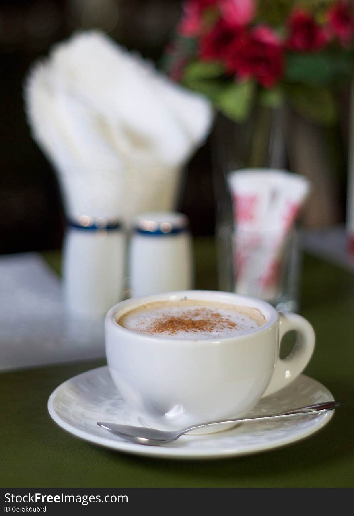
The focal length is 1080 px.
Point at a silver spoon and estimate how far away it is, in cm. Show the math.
Pixel: (171, 436)
Edge pixels: (101, 426), (338, 403)
Span in the image = √((338 - 101)² + (426 - 403)²) = 238 px
Real span ≈ 12.6 cm
Depth = focal length × real span / span in the image = 1080 × 12.6 / 238 = 57.2 cm
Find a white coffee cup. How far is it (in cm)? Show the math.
Pixel: (202, 363)
Edge pixels: (111, 372), (312, 351)
Span in the image = √((312 - 111)² + (372 - 351)²) = 202 px
Real span ≈ 10.8 cm
Depth = focal length × real span / span in the image = 1080 × 10.8 / 202 = 57.7 cm
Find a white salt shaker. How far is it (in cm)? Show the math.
Pixel: (93, 265)
Edge pixels: (89, 317), (97, 217)
Span in the image = √((97 - 89)² + (317 - 217)²) = 100 px
Real span ≈ 7.6 cm
Depth = focal length × real span / span in the image = 1080 × 7.6 / 100 = 82.1 cm
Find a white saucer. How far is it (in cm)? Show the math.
Pixel: (231, 442)
Edge pixels: (50, 413), (324, 424)
Span in the image = √((324 - 50)² + (424 - 413)²) = 274 px
Real span ≈ 14.9 cm
Depth = focal length × real span / span in the image = 1080 × 14.9 / 274 = 58.7 cm
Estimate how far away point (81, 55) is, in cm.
95.7
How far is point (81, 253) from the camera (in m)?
0.820
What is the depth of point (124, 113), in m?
0.952
